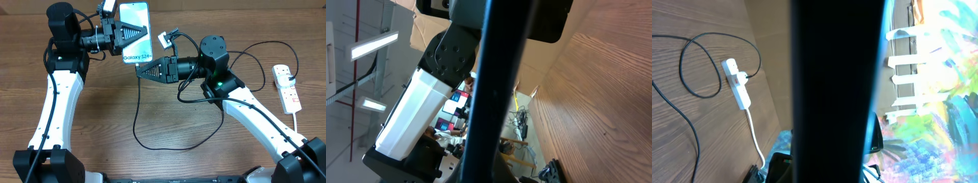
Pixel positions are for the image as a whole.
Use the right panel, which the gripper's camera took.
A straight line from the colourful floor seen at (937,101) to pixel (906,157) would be 40 centimeters long.
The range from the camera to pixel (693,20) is 52 centimeters.
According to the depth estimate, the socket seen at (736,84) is 63 centimeters from the camera.
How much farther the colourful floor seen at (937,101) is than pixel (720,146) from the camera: 42 centimeters.
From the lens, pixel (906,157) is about 107 centimeters away.
